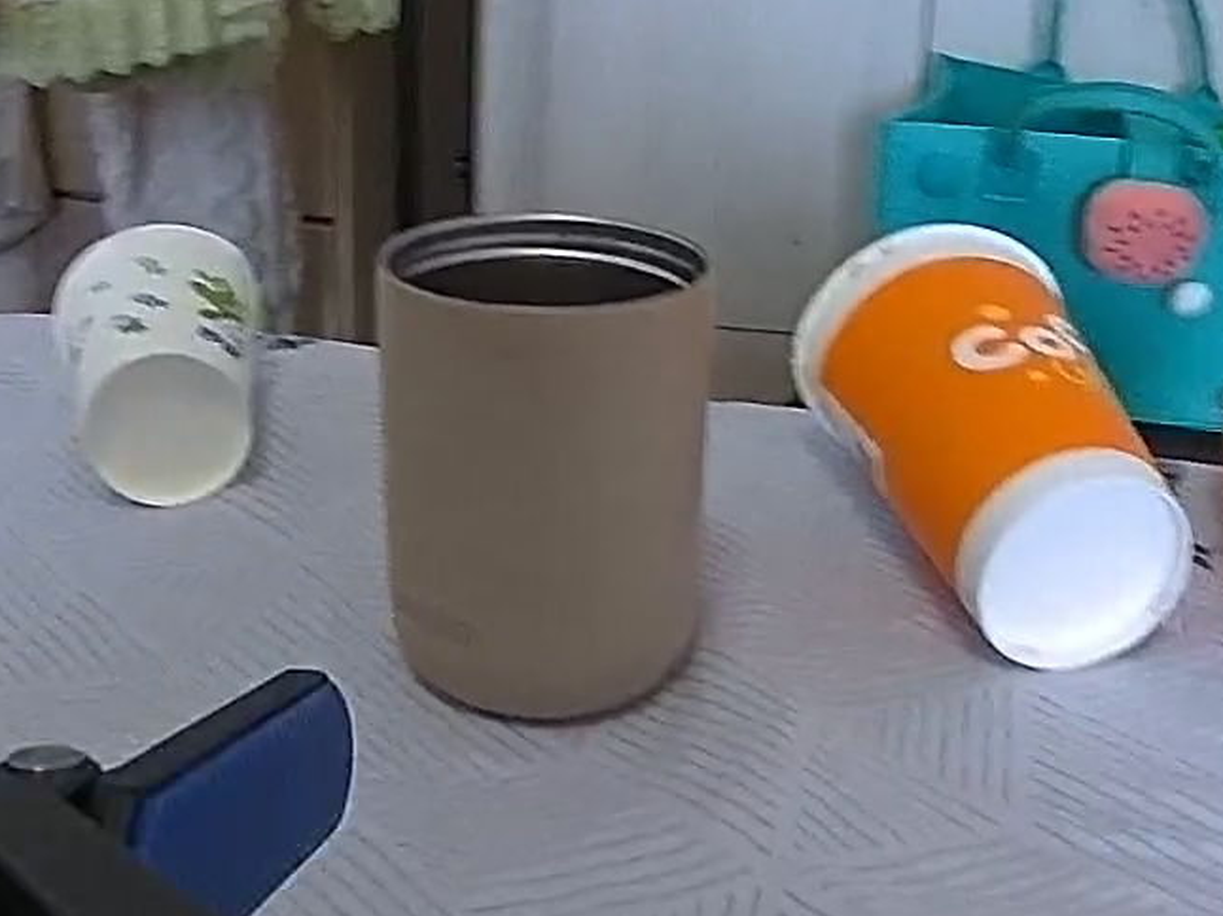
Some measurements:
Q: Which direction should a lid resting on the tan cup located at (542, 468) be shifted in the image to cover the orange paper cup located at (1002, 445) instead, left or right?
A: right
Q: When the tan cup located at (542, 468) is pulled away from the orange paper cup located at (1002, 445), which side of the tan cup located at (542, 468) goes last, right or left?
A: right
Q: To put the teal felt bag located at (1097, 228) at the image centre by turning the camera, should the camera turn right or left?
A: right
